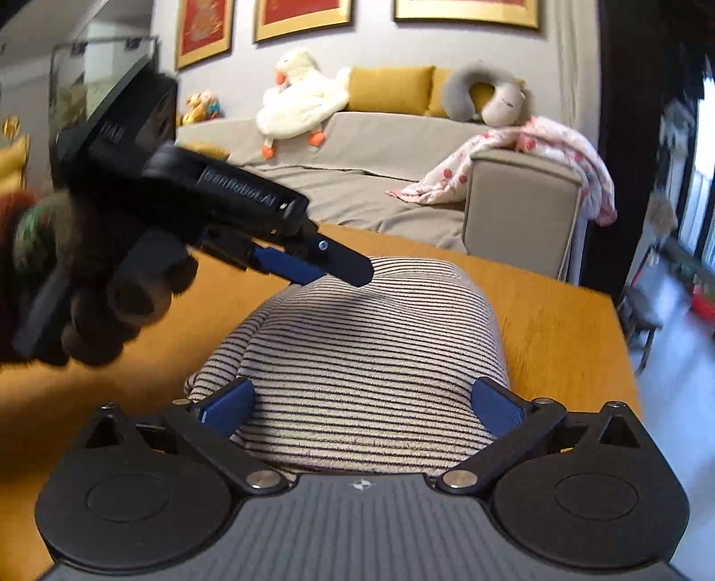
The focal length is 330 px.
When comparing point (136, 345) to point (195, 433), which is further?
point (136, 345)

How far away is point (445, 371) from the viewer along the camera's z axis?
149 mm

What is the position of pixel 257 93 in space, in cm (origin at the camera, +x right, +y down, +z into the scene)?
(-64.4, -128.6, 168.1)

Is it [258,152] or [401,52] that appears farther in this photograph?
[258,152]

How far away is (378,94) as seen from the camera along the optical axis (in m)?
1.313

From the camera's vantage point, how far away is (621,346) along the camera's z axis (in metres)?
0.278

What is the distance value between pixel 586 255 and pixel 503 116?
0.602 meters

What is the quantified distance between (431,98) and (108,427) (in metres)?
1.539

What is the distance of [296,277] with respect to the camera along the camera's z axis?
0.245 m

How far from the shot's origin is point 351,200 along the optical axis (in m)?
0.919

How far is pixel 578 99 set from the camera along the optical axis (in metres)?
0.741

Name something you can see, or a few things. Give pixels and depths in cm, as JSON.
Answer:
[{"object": "white plush duck", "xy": [300, 98], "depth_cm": 140.1}, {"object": "orange wooden table", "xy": [549, 321], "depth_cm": 31.6}, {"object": "grey sofa", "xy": [514, 209], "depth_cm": 61.6}, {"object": "pink spotted blanket", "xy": [536, 143], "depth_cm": 63.0}]

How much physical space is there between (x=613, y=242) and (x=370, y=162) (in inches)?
40.73

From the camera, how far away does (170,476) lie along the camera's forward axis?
50 millimetres

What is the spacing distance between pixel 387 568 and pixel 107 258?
0.563ft

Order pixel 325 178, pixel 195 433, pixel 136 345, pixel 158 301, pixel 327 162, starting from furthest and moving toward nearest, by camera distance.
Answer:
1. pixel 327 162
2. pixel 325 178
3. pixel 136 345
4. pixel 158 301
5. pixel 195 433

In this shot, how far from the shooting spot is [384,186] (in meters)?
1.100

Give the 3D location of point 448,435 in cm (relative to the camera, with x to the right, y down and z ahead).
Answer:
(3.2, 4.8, 11.2)
